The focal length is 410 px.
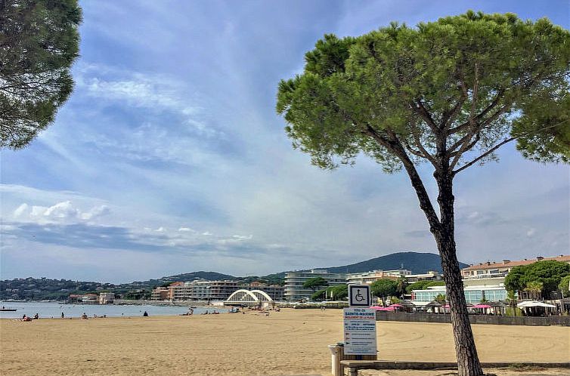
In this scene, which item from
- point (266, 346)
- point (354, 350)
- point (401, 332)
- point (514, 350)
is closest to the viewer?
point (354, 350)

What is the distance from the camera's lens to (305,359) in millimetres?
13258

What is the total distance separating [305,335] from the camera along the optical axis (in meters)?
25.0

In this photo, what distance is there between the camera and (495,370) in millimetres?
9305

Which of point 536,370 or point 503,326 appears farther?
point 503,326

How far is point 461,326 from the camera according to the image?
7875mm

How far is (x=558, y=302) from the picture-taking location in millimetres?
41344

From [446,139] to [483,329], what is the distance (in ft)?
67.9

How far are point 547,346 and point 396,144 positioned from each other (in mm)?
13147

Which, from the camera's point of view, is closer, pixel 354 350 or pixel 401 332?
pixel 354 350

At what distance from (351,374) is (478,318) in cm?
2641

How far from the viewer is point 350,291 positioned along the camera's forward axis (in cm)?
925

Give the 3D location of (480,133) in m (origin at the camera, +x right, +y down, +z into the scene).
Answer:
(4.71, -1.32, 9.98)

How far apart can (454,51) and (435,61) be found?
387mm

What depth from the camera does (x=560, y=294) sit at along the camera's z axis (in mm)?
53531

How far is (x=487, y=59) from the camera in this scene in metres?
7.32

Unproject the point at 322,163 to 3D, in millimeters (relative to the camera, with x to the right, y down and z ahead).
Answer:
(902, -593, 9992)

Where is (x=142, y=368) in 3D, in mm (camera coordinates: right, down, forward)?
(-4022, 5089, 11695)

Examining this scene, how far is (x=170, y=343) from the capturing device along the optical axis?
20.2 m

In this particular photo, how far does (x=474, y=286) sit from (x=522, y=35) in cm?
6348

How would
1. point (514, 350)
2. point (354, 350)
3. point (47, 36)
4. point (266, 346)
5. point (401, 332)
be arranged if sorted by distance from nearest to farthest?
point (47, 36) → point (354, 350) → point (514, 350) → point (266, 346) → point (401, 332)

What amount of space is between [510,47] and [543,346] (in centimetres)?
1397

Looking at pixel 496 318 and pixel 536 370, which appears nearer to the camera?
pixel 536 370
